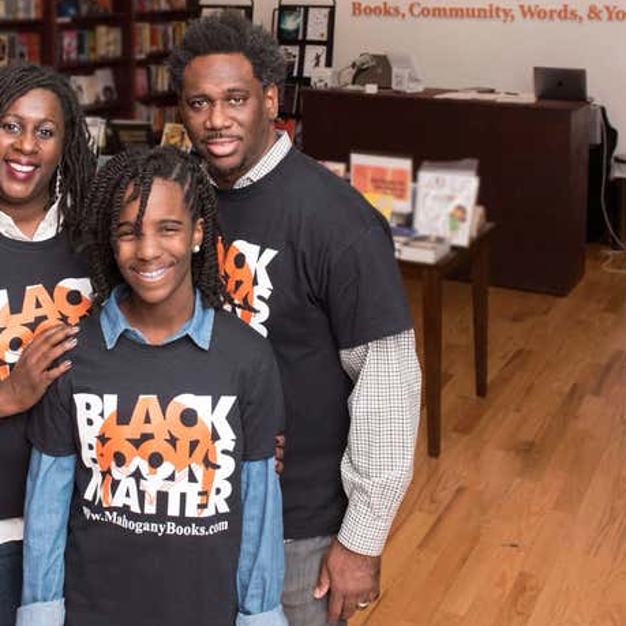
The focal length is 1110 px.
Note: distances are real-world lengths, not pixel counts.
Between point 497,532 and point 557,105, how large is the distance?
3.38 meters

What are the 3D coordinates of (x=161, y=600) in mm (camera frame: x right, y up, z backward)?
(-222, -421, -1643)

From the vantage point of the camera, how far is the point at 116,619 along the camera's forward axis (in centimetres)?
166

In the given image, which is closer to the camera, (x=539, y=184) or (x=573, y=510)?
(x=573, y=510)

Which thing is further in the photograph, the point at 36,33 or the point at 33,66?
the point at 36,33

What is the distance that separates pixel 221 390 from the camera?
1615 millimetres

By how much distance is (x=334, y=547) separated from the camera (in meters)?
1.83

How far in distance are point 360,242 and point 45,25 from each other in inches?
280

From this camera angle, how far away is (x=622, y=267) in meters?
7.30

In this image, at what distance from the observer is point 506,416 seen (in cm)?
478

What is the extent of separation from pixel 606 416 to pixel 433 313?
1.00 meters

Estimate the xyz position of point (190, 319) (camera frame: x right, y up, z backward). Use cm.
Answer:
(-18, -1, -165)

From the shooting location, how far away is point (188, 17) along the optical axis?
383 inches

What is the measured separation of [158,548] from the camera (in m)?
1.63

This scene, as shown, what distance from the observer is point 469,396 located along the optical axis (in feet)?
16.4

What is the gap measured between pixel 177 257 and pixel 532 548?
2375 millimetres

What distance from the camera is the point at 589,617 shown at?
3240mm

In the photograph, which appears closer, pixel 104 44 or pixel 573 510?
pixel 573 510

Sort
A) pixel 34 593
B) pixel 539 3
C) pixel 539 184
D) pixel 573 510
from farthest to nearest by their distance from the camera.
pixel 539 3, pixel 539 184, pixel 573 510, pixel 34 593

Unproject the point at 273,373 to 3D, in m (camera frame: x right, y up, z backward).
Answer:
(-0.06, -0.09, -1.67)

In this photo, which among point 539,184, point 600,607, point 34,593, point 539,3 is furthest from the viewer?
point 539,3

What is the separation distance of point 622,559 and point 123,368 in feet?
7.97

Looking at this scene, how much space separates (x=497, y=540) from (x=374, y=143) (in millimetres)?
3817
